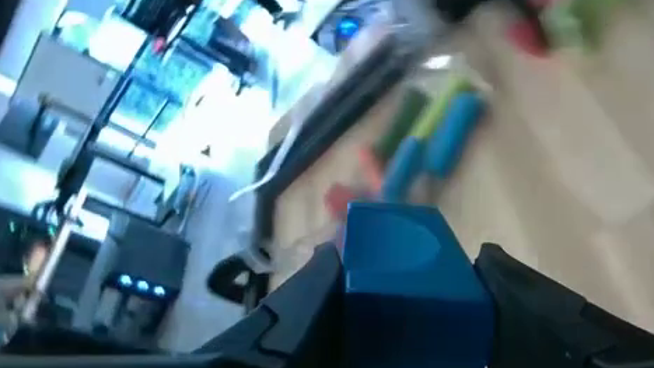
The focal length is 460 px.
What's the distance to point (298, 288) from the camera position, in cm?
Around 8.1 cm.
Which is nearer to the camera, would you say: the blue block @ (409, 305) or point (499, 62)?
Should be the blue block @ (409, 305).
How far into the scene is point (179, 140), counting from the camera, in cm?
439.9 cm, roughly.
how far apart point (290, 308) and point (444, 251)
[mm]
It comes to 43 mm.
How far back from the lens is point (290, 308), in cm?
Approximately 7.3 cm.
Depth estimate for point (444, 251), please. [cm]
Around 10.1 cm.
